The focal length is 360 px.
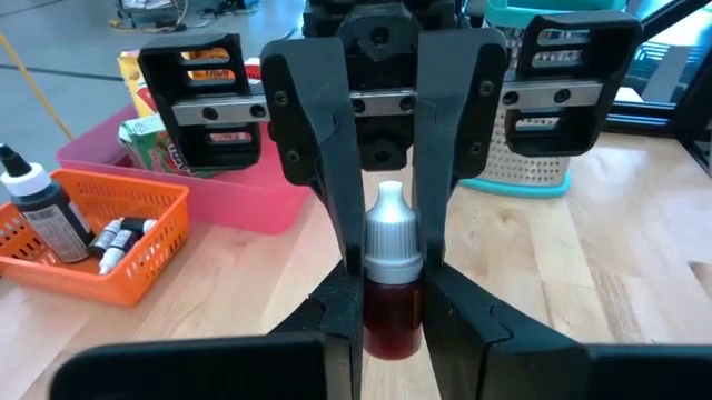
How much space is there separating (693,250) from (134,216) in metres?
0.568

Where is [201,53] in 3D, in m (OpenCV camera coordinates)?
(-0.064, -0.061, 0.145)

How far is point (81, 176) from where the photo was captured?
35.4cm

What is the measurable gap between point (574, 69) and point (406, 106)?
0.070 meters

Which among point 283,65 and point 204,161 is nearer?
point 283,65

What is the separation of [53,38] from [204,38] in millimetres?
4749

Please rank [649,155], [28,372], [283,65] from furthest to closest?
[649,155], [28,372], [283,65]

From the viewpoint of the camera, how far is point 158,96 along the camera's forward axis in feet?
0.462

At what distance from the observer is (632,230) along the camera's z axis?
376 mm

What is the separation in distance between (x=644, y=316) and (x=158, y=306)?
0.413 metres

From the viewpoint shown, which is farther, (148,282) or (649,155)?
(649,155)

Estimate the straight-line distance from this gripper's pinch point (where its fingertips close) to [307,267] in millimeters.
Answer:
241

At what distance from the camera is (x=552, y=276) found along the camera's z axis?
332 millimetres

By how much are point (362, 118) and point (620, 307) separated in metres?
0.299

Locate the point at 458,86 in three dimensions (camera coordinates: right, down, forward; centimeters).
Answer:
(3.2, -3.8, 11.6)

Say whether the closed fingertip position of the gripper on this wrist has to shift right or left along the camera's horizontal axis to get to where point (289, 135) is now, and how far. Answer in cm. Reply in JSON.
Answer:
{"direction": "left", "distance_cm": 3.7}

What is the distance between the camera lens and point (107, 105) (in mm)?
2446

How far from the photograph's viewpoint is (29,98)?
2516 millimetres

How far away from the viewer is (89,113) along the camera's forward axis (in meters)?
2.347

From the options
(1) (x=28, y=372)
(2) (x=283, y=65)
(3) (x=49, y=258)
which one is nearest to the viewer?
(2) (x=283, y=65)

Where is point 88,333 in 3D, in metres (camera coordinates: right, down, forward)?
(-0.218, 0.105, 0.287)

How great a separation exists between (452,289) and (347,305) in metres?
0.024

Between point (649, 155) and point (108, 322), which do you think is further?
point (649, 155)

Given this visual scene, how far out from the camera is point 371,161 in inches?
6.39

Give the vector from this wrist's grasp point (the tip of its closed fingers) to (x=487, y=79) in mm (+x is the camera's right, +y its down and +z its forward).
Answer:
(35, -63, 16)

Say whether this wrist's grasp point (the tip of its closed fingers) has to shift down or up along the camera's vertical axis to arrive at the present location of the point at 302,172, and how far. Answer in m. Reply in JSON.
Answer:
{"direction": "up", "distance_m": 0.032}

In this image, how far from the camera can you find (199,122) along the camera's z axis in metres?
0.151
